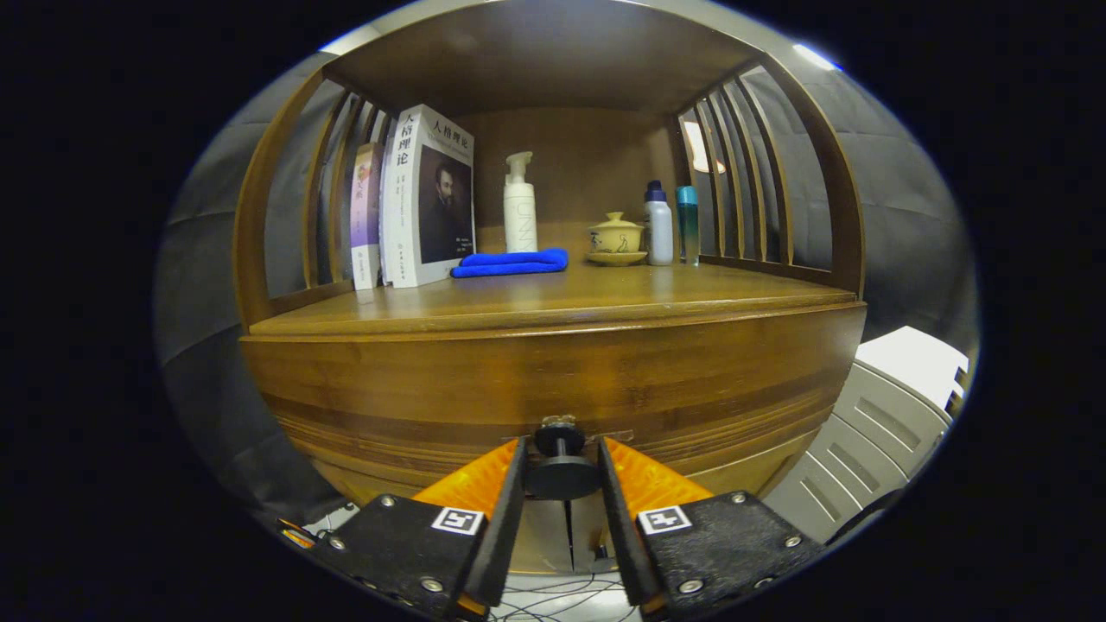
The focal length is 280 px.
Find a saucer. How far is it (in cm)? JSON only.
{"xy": [605, 257], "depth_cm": 35.8}
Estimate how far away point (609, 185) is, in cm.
44.0
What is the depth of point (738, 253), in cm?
33.4
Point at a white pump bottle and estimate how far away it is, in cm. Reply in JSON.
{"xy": [520, 217], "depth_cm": 34.9}
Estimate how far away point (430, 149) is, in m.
0.252
